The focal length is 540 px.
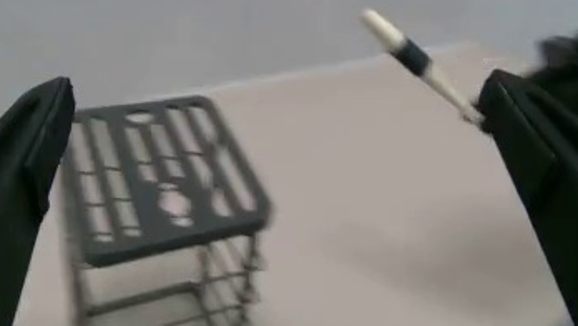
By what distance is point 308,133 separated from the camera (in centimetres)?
79.3

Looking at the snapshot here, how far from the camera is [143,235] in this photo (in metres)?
0.285

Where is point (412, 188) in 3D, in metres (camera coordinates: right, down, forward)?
(0.155, 0.032, 0.711)

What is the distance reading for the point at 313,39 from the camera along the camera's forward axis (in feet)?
3.251

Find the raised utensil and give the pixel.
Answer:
(411, 52)

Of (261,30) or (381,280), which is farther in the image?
(261,30)

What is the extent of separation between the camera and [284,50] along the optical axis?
96.3 cm

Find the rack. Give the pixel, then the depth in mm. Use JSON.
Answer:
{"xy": [161, 177], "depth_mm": 322}

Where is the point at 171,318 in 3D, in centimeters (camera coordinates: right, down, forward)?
(-10.5, 13.7, 48.2)

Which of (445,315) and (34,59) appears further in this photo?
(34,59)

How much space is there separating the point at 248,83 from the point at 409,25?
1.354 ft

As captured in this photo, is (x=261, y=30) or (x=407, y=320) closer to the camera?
(x=407, y=320)

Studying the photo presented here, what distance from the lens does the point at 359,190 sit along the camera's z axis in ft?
2.267

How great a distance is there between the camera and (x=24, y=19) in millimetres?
669

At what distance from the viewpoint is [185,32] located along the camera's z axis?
823mm

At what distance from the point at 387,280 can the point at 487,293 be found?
0.100 m

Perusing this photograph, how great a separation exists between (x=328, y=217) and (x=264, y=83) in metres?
0.360

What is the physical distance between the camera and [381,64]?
1.072 metres

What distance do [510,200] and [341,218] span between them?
23.7 cm
